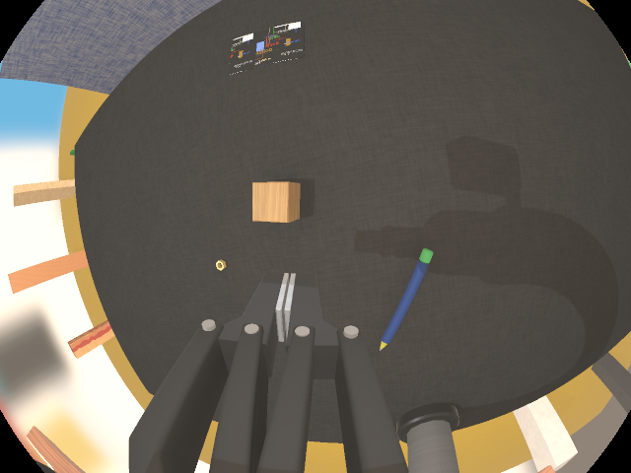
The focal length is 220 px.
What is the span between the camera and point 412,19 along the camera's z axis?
0.433 ft

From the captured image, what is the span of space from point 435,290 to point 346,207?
111 mm

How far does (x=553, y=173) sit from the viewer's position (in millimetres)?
128

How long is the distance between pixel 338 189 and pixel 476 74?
0.18 m

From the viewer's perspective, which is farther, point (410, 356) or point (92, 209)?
point (92, 209)

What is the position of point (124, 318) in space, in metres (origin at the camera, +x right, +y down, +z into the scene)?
(-0.394, 0.170, 0.322)

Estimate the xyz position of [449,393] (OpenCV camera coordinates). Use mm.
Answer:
(168, 197, 196)

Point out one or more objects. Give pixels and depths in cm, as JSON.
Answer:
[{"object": "nut", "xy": [219, 266], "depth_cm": 22.4}, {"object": "card", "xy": [267, 47], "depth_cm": 16.9}, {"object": "pen", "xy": [407, 297], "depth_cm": 17.9}, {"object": "block", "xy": [275, 201], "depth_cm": 16.6}]

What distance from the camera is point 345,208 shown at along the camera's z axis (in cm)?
18.6

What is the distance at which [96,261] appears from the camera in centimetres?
31.9

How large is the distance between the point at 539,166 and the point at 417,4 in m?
0.21

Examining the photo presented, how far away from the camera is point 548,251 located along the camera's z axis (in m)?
0.14

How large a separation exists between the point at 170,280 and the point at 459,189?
347 millimetres

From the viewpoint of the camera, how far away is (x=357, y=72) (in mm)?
160

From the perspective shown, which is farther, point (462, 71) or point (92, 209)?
point (92, 209)

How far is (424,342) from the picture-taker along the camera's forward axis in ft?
0.63

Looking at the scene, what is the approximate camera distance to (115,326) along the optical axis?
34.8cm

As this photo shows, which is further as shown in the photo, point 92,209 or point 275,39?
point 92,209
